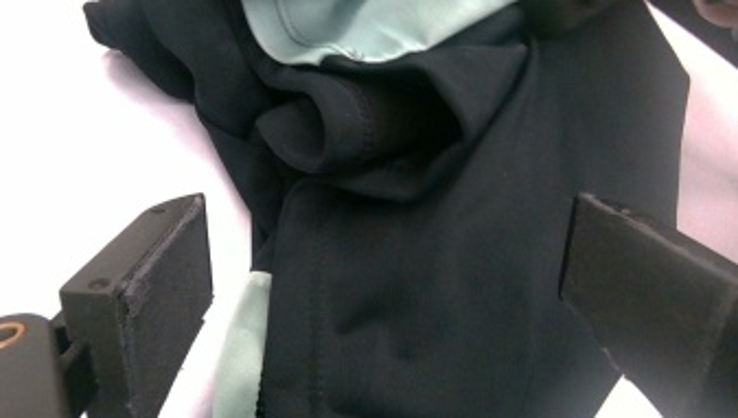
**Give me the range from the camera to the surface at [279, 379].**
5.3 inches

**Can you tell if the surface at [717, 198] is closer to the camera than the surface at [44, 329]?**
No

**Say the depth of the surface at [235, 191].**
7.1 inches

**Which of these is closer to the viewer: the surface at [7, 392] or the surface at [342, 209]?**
The surface at [7, 392]

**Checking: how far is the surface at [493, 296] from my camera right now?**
6.8 inches

